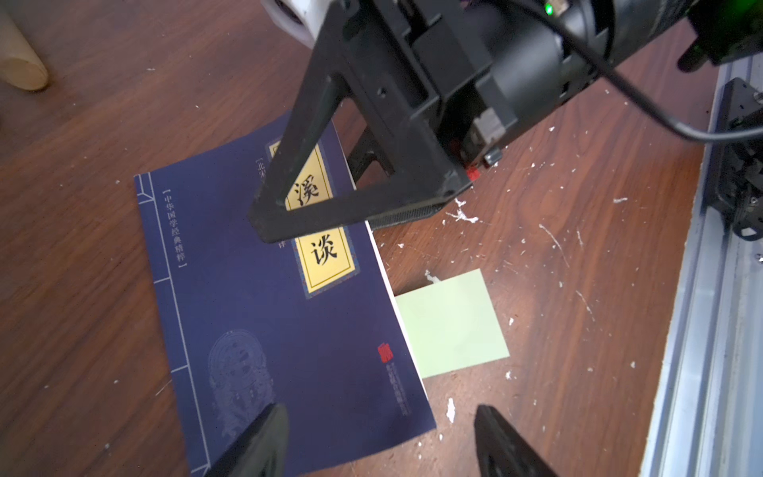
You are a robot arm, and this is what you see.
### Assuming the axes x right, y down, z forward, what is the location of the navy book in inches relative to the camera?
(-2.9, 1.0, 6.2)

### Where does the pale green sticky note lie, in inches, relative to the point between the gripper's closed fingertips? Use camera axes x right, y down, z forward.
(1.9, -0.1, 3.5)

